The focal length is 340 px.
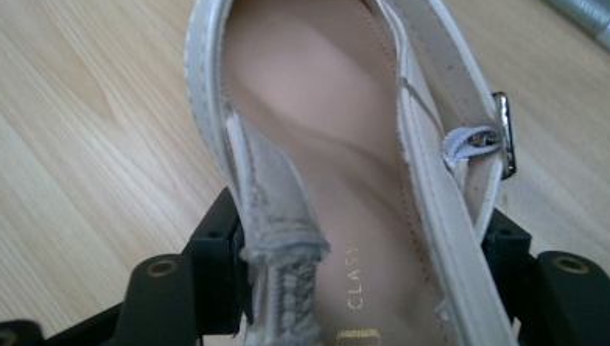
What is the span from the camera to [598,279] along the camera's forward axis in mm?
61

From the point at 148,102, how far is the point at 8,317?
114 millimetres

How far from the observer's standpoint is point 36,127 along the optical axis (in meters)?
0.168

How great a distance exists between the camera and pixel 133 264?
0.152 metres

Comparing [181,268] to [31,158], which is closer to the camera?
[181,268]

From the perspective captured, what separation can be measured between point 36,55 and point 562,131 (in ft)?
0.841

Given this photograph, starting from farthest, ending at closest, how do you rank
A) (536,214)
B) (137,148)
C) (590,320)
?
(137,148) → (536,214) → (590,320)

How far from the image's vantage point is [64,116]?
16.8 cm

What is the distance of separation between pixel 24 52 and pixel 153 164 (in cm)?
9.4

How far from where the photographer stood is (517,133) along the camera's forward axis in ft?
0.487

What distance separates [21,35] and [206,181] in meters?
0.128

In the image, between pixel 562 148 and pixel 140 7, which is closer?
pixel 562 148

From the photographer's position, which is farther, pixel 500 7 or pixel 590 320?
pixel 500 7

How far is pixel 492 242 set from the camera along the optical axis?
0.074 m

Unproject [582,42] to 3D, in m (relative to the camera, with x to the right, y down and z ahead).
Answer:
(0.129, -0.060, 0.153)

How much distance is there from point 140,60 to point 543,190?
198 mm

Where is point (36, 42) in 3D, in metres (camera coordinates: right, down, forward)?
(-0.138, -0.067, 0.177)

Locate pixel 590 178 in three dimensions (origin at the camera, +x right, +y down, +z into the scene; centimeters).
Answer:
(12.4, 0.2, 14.2)

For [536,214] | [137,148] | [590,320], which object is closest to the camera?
[590,320]

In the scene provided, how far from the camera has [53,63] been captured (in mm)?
174

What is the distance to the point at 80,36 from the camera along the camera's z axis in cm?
17.6

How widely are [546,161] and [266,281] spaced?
0.140 m

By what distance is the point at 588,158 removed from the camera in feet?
0.472
